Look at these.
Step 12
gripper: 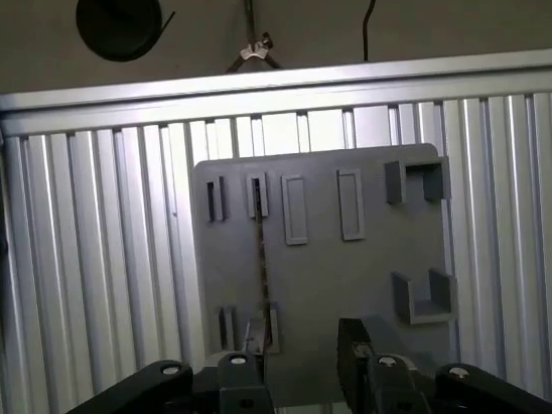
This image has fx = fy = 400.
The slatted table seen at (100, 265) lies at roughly 13.3 inches from the camera.
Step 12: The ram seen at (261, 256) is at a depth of 13.1 inches.
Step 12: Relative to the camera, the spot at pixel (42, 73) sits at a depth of 43.9 inches.
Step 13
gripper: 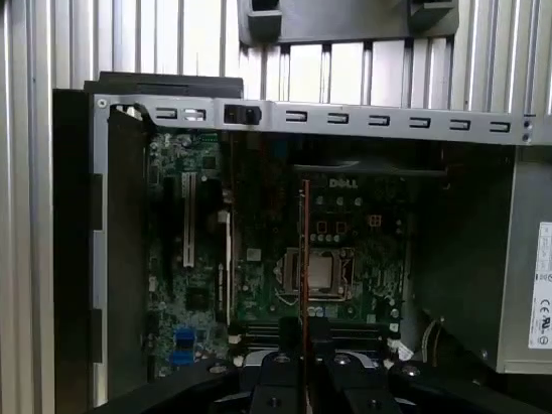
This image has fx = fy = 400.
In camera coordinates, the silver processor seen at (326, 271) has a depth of 14.8 inches.
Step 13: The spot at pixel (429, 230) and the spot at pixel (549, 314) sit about 4.9 inches from each other.
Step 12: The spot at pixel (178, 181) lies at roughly 13.3 inches from the camera.
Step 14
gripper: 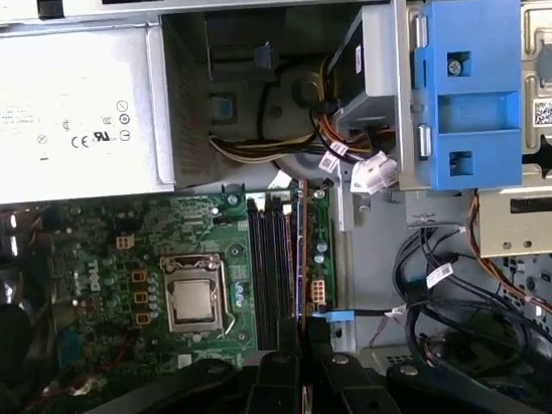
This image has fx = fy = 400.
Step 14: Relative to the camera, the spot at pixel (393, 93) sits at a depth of 7.3 inches.
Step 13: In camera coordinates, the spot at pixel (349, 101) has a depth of 14.9 inches.
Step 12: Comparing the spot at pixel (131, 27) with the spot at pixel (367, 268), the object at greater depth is the spot at pixel (131, 27).
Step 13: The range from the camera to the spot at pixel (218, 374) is 4.1 inches.
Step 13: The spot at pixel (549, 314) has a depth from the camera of 9.5 inches.
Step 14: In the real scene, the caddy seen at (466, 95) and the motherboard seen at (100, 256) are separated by 11.7 inches, point to point.
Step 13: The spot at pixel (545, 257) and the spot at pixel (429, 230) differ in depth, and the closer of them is the spot at pixel (545, 257).
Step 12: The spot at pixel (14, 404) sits 13.3 inches from the camera.
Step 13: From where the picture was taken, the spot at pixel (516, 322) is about 9.5 inches away.
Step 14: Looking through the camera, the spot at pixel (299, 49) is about 11.8 inches away.
